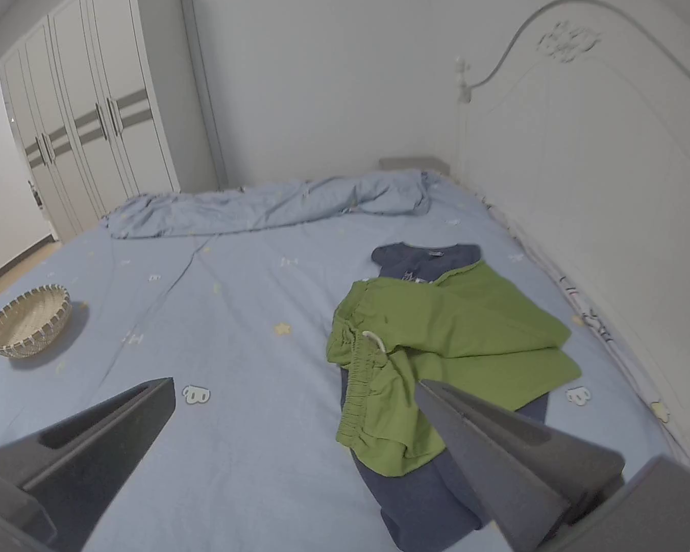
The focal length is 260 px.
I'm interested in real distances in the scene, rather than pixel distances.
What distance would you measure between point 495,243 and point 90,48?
221.7 cm

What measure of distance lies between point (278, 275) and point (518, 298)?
53.0cm

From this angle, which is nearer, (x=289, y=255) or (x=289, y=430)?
(x=289, y=430)

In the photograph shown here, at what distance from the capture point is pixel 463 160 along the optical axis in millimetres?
1143

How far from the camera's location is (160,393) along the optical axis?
7.3 centimetres

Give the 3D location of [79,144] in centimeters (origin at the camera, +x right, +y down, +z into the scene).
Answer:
(-170.7, -86.4, 104.7)

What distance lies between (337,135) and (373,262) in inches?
51.74

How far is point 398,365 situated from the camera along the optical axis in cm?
34.9

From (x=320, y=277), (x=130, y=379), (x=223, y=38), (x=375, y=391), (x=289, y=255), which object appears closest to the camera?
(x=375, y=391)

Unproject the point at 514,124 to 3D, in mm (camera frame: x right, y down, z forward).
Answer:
(557, -455, 705)

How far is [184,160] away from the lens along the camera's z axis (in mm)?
1319

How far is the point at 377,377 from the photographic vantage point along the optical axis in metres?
0.325

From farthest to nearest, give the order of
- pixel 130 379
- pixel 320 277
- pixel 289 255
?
pixel 289 255, pixel 320 277, pixel 130 379

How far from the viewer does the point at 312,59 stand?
133.4cm

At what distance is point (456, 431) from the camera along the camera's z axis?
76mm

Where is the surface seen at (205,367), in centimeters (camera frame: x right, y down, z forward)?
(-23.3, 16.2, 40.2)

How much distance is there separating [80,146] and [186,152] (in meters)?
0.796

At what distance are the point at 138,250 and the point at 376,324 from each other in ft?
2.911

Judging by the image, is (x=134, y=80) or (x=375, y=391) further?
(x=134, y=80)

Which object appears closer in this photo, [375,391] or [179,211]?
[375,391]

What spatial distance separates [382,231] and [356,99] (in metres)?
1.193

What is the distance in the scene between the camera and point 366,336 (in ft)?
1.263

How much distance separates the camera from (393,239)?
0.764 m
